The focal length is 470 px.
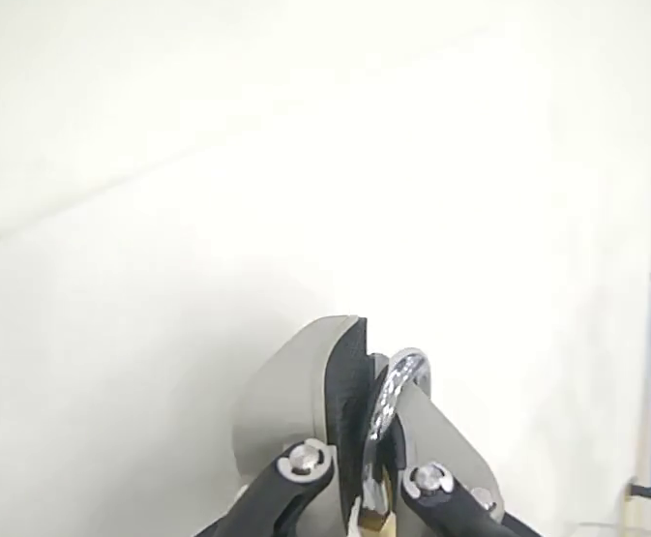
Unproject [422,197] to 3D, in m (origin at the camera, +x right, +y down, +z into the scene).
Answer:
(0.037, -0.027, 0.181)

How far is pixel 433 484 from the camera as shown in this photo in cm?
7.5

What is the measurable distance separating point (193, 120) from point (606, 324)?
1.217 feet

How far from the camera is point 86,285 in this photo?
0.103m

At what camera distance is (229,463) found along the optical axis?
0.124 metres

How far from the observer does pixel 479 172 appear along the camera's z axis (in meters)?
0.210

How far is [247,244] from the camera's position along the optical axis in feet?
0.425

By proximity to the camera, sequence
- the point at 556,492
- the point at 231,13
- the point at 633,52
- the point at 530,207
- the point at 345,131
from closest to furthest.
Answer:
the point at 231,13 < the point at 345,131 < the point at 530,207 < the point at 556,492 < the point at 633,52

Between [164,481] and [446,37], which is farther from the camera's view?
[446,37]

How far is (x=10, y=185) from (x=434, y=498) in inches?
3.83

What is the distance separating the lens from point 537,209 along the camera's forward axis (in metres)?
0.253

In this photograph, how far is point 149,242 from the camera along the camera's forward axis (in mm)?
112

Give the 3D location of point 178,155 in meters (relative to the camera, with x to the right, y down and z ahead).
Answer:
(-0.034, -0.026, 0.118)

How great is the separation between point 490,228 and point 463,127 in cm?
4.7

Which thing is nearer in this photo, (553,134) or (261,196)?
(261,196)

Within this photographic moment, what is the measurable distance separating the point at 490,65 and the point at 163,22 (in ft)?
0.493

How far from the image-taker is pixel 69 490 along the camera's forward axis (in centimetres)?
9.8
